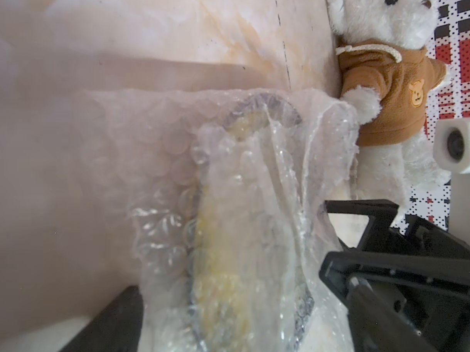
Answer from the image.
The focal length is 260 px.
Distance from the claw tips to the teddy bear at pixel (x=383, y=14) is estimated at 32.8 cm.
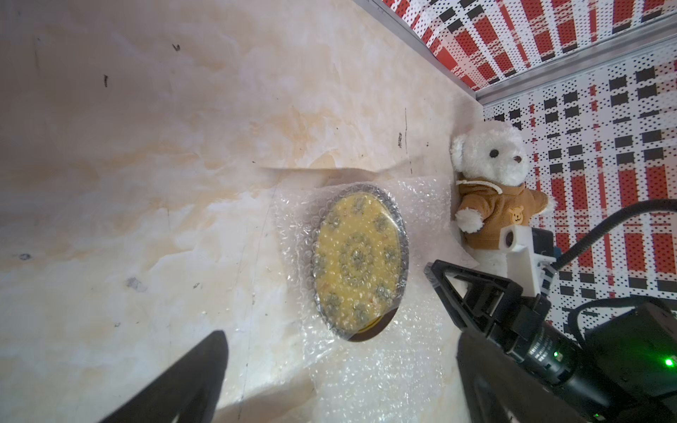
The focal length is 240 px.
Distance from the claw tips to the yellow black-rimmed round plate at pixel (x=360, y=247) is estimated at 17.8 cm.
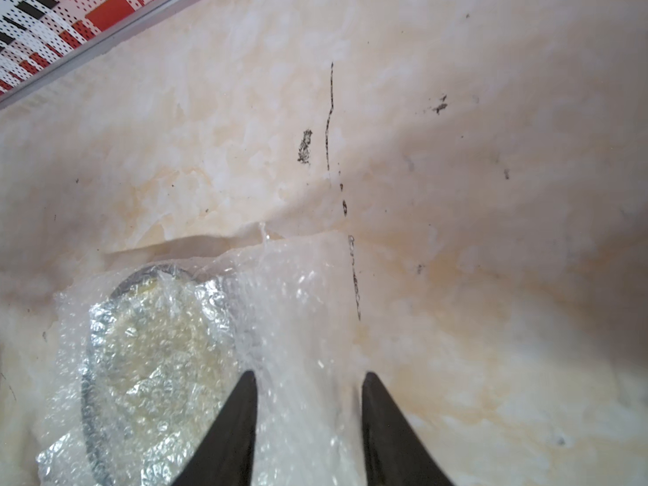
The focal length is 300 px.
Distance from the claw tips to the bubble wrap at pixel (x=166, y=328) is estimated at 12.7 cm.
